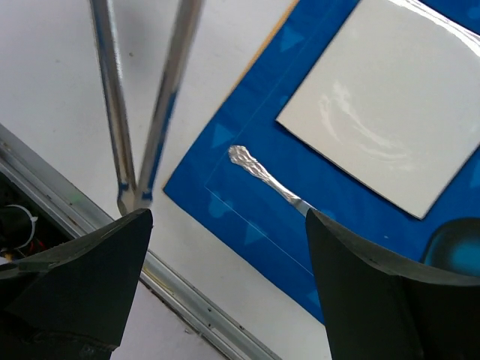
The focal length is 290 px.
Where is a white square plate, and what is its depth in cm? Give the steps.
Location: (387, 104)
Endpoints: (348, 173), (453, 23)
Apparent size = √((453 − 348)² + (173 − 23)²) = 183 px
Real size ≈ 21.1 cm
Distance from the camera = focal length × real size / apparent size = 290 × 21.1 / 183 = 33.4 cm
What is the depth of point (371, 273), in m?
0.078
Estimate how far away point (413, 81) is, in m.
0.349
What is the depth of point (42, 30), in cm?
44.5
